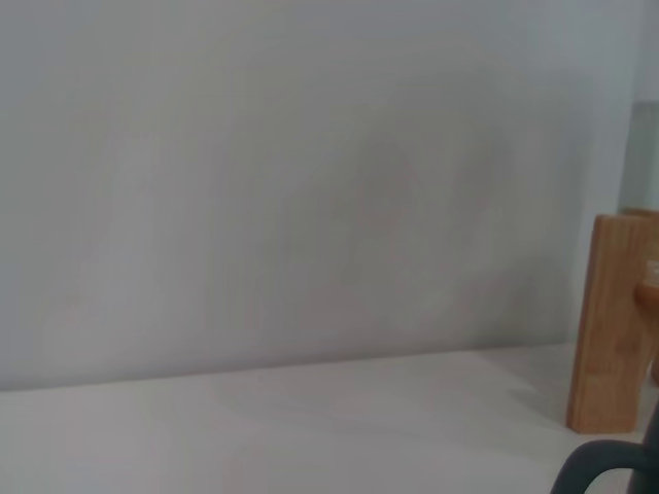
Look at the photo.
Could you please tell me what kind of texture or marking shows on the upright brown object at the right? Wood grain
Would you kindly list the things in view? A pale wall, a light flat surface, a brown upright object, and part of a dark curved object
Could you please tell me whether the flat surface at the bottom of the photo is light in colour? Yes, it is.
Which would the camera see as farther away: the point at (396, 407) or the point at (565, 162)? point at (565, 162)
How far is the point at (151, 392) located from the point at (565, 162) (cm)? 42.2
How far from the camera would you say the point at (393, 398) is (cm)? 44.2
So which is further, the point at (614, 323) or the point at (326, 142)? point at (326, 142)
